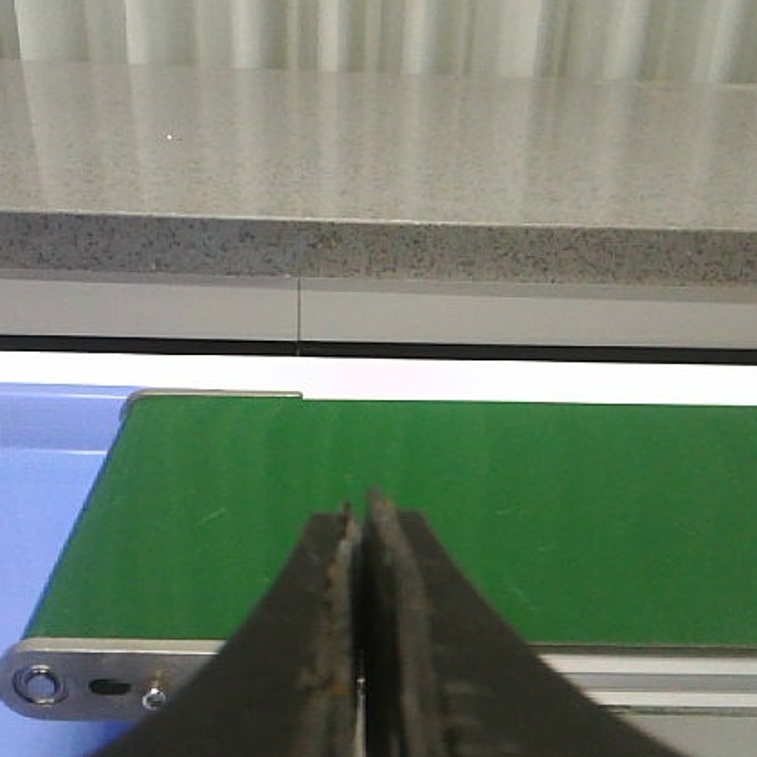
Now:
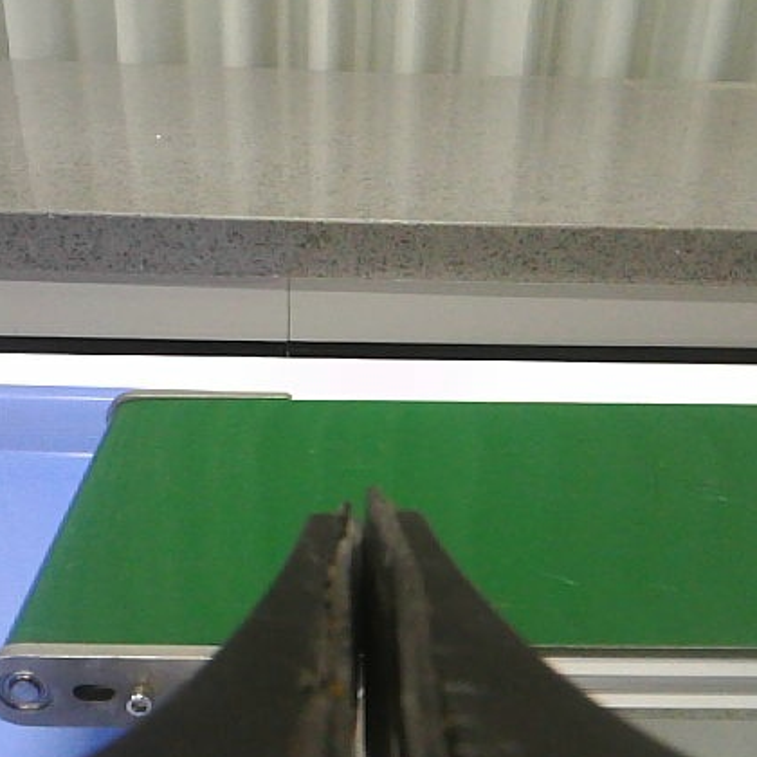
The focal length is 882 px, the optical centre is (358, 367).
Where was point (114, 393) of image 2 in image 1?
[127, 392]
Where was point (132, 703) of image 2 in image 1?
[147, 698]
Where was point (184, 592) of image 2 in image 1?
[196, 588]
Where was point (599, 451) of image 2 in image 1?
[608, 451]
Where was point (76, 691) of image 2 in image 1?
[92, 685]
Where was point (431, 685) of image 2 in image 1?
on the gripper
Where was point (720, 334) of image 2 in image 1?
[729, 335]
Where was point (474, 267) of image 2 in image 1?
[484, 268]
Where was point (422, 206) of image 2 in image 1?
[432, 206]
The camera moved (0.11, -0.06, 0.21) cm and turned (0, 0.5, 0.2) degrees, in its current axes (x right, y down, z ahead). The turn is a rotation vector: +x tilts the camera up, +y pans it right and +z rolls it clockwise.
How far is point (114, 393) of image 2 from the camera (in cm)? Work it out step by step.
In image 1: (127, 392)
Lens distortion: small
Without the rotation = (127, 392) rotated by (0, -0.5, -0.2) degrees = (119, 393)
Disparity in x = 119 - 114 = 5 px, too small to triangulate
Estimated depth ≈ 47.2 cm
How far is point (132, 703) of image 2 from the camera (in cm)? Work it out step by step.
In image 1: (147, 698)
Lens distortion: small
Without the rotation = (147, 698) rotated by (0, -0.5, -0.2) degrees = (140, 699)
Disparity in x = 140 - 132 = 8 px, too small to triangulate
Estimated depth ≈ 25.6 cm
